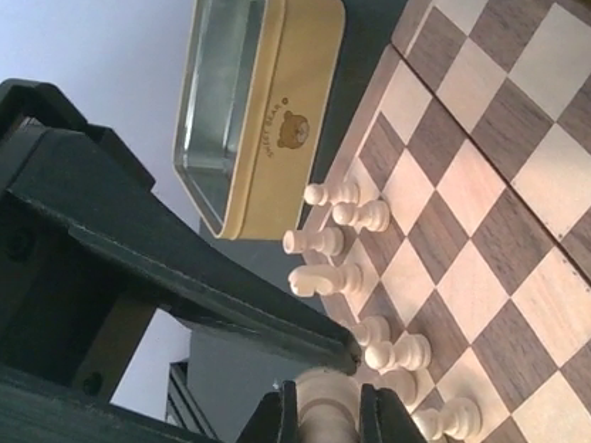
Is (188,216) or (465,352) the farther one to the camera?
(188,216)

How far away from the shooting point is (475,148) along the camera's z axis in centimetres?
22.1

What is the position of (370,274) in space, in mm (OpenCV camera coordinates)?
(39, 28, 287)

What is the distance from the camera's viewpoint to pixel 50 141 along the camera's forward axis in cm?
12.2

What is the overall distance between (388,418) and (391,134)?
212mm

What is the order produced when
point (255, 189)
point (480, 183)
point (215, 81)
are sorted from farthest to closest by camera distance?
point (215, 81) → point (255, 189) → point (480, 183)

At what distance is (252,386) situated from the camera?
493mm

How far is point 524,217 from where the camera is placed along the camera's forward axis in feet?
0.646

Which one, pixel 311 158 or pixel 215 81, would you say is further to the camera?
pixel 215 81

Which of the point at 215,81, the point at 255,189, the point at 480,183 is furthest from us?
the point at 215,81

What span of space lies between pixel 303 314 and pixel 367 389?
2.6 cm

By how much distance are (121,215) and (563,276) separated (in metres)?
0.143

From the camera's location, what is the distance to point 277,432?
74mm

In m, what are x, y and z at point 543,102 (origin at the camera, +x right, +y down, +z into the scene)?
(0.087, -0.042, 0.192)

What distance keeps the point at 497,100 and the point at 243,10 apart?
0.363 meters

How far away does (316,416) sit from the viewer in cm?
9.2

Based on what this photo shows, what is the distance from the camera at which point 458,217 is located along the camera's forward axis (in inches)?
9.01

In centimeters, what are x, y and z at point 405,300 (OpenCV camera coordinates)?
(5.2, 3.7, 26.0)

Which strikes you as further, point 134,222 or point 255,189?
point 255,189

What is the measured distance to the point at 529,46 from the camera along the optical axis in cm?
19.9

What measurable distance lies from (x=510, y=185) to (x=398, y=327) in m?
0.093

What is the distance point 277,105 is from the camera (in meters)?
0.373

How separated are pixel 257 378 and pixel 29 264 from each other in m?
0.379
